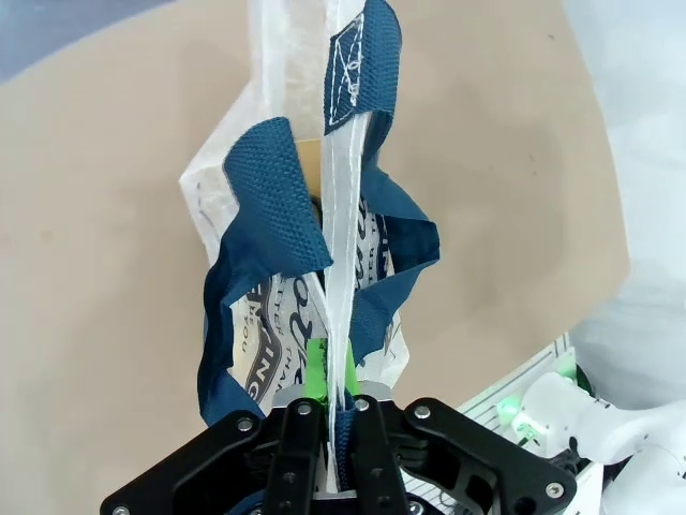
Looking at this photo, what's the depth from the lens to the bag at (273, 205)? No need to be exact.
About 0.11 m.
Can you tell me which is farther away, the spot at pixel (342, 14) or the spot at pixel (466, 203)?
The spot at pixel (466, 203).
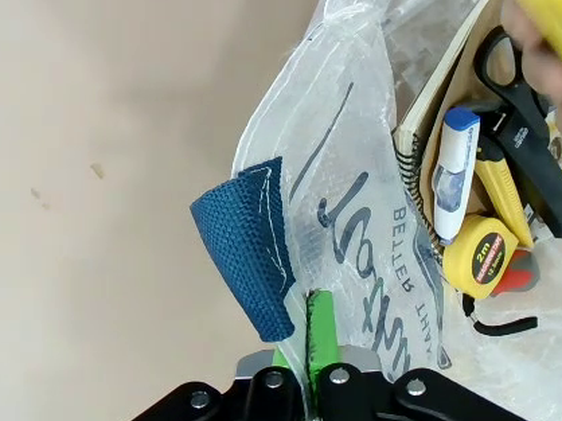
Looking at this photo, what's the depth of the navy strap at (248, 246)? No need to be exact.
About 0.13 m.
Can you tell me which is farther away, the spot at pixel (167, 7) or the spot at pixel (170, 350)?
The spot at pixel (170, 350).
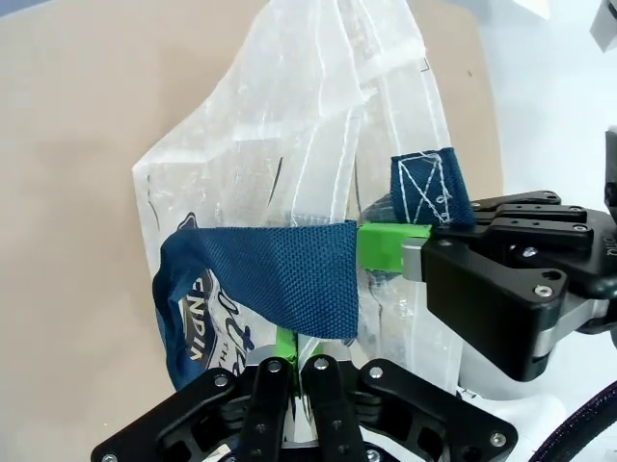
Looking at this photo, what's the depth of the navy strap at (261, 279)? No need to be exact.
About 0.13 m.
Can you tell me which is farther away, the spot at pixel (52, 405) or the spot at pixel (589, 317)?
The spot at pixel (52, 405).
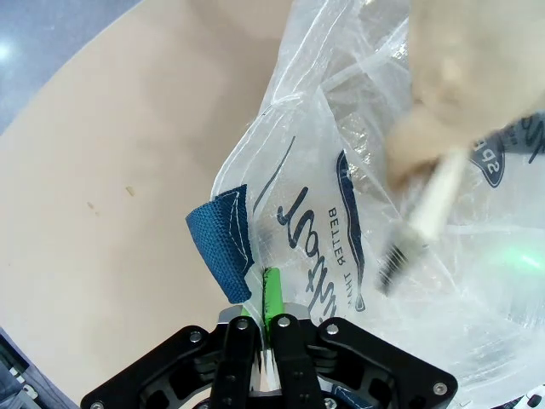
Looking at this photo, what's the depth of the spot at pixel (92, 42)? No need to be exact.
About 0.29 m.
